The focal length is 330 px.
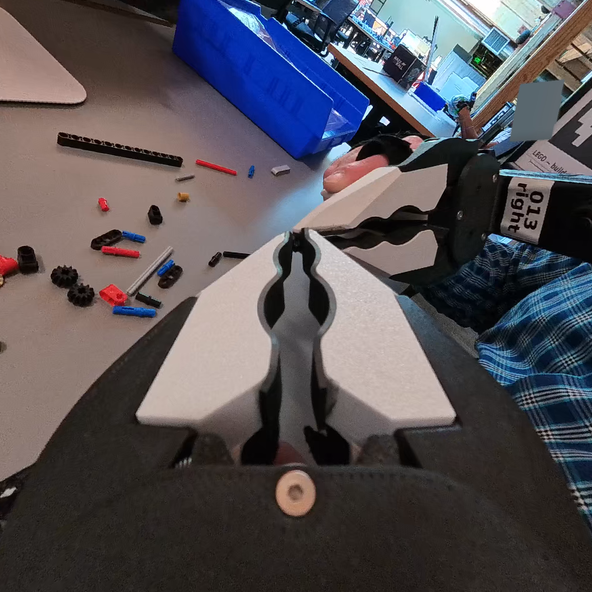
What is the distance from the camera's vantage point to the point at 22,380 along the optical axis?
16.2 centimetres

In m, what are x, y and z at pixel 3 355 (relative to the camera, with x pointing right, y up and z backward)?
(-0.142, -0.028, -0.163)

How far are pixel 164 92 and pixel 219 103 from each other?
89 millimetres

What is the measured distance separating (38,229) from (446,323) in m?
0.580

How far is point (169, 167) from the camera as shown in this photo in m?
0.314

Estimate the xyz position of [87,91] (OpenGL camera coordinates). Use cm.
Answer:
(-21.0, 21.0, -31.2)

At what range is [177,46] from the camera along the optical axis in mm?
469

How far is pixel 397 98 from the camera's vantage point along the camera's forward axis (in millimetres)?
1556

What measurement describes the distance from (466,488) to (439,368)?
0.088 ft

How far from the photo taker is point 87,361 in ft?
0.596

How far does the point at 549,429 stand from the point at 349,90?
1.959ft

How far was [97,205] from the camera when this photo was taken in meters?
0.242

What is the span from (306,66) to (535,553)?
0.715 meters

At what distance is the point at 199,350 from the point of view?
8.0cm

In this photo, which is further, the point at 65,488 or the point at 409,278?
the point at 409,278

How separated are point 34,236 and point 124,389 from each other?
192 millimetres

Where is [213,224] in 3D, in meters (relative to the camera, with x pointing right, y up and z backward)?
(-0.077, 0.070, -0.300)

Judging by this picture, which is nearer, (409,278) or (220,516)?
(220,516)

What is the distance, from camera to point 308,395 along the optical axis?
0.249 m

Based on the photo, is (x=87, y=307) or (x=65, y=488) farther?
(x=87, y=307)

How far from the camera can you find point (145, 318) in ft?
0.699
